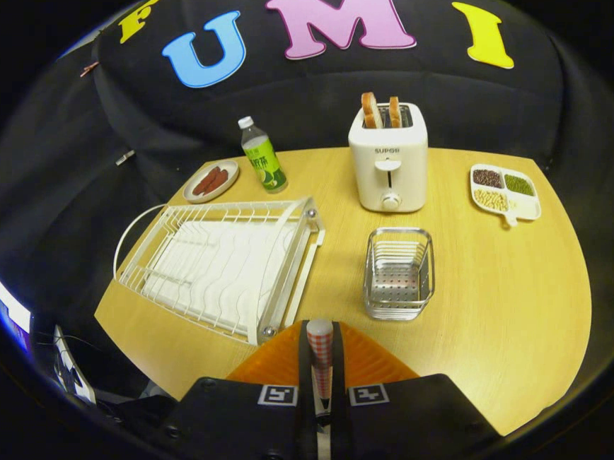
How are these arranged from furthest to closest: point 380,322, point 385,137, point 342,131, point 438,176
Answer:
point 342,131
point 438,176
point 385,137
point 380,322

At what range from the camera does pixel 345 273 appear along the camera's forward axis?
1.114 ft

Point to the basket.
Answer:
[399,273]

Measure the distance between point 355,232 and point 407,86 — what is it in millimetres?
486

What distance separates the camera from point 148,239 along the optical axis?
1.513 feet

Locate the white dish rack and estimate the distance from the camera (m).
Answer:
[222,268], 0.415 m

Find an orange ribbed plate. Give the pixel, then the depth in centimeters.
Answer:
[371, 360], 8.9 centimeters

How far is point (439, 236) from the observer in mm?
333

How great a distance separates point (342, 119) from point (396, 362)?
688mm

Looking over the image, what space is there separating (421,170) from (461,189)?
166 mm

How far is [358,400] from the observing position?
5.7cm

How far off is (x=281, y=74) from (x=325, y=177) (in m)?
0.385

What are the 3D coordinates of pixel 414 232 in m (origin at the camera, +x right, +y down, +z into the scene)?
(0.123, 0.003, 0.246)

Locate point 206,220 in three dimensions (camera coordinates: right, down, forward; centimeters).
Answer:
(-25.5, -2.9, 54.8)

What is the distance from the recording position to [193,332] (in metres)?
0.334

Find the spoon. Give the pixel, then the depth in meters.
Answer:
(319, 353), 0.106 meters

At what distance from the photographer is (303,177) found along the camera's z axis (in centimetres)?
57.2

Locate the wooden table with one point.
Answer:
(501, 286)

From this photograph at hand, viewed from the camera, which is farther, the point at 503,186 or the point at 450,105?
the point at 450,105

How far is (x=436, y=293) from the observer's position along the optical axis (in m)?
0.268

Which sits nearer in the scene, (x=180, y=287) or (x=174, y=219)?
(x=180, y=287)

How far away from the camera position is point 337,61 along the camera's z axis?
1.473 feet
